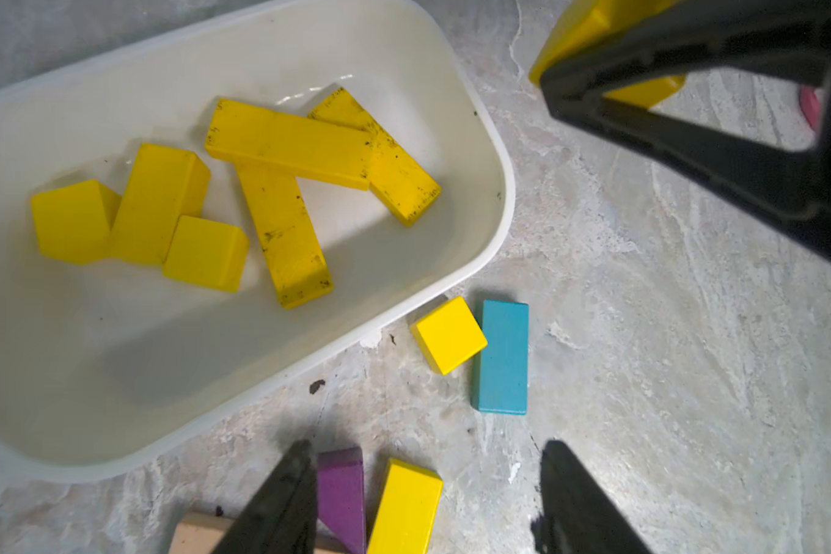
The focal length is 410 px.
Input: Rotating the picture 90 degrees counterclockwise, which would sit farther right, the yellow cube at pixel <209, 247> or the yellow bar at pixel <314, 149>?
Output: the yellow cube
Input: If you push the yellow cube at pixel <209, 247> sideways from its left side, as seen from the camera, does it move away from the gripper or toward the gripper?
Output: toward the gripper
